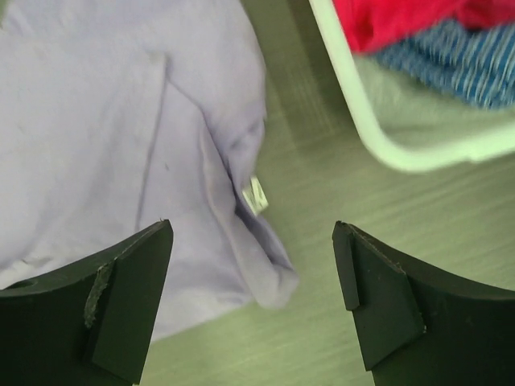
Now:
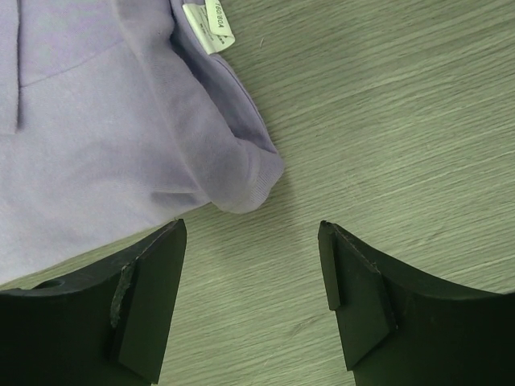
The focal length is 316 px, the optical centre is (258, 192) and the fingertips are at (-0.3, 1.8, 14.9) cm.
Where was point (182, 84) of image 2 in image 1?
[241, 233]
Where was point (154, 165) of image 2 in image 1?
[217, 278]
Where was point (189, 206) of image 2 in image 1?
[238, 305]
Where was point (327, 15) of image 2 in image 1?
[322, 187]
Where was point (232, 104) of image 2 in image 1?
[268, 242]
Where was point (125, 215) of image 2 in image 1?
[194, 312]
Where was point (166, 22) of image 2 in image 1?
[234, 202]
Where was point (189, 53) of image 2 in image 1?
[245, 217]
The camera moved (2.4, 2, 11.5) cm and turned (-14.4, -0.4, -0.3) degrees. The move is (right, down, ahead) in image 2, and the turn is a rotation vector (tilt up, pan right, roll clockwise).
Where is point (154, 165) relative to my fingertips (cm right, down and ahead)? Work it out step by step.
Same point in image 1: (217, 278)
Lens distortion: small
With the camera's turn undone = (217, 278) rotated by (14.4, 0.4, 0.3) degrees = (220, 196)
Parallax in x = 220 - 154 = 66 px
Pixels from centre = 220 - 258 = -38 px
Depth = (focal length * move right - pixels from centre * move ahead) / parallax = (316 * 2.4 - (-38) * 11.5) / 66 = (758.4 - (-437)) / 66 = 1195.4 / 66 = 18.1 cm
Right of the camera = (x - centre x) * depth / focal length = (154 - 258) * 18.1 / 316 = -6.0 cm
Down from the camera = (y - centre y) * depth / focal length = (165 - 192) * 18.1 / 316 = -1.5 cm
Offset = (right, down, depth) - fingertips = (-6.0, -1.5, 18.1) - (-0.3, 1.8, 14.9) = (-5.7, -3.3, 3.2) cm
Between the fingers? no
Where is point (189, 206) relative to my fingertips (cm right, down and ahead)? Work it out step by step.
Same point in image 1: (238, 305)
Lens distortion: small
With the camera's turn undone = (238, 305) rotated by (14.4, 0.4, 0.3) degrees = (241, 221)
Parallax in x = 241 - 189 = 52 px
Pixels from centre = 241 - 258 = -17 px
Depth = (focal length * move right - pixels from centre * move ahead) / parallax = (316 * 2.4 - (-17) * 11.5) / 52 = (758.4 - (-195.5)) / 52 = 953.9 / 52 = 18.3 cm
Right of the camera = (x - centre x) * depth / focal length = (189 - 258) * 18.3 / 316 = -4.0 cm
Down from the camera = (y - centre y) * depth / focal length = (206 - 192) * 18.3 / 316 = 0.8 cm
Offset = (right, down, depth) - fingertips = (-4.0, 0.8, 18.3) - (-0.3, 1.8, 14.9) = (-3.7, -1.0, 3.4) cm
Between the fingers? no
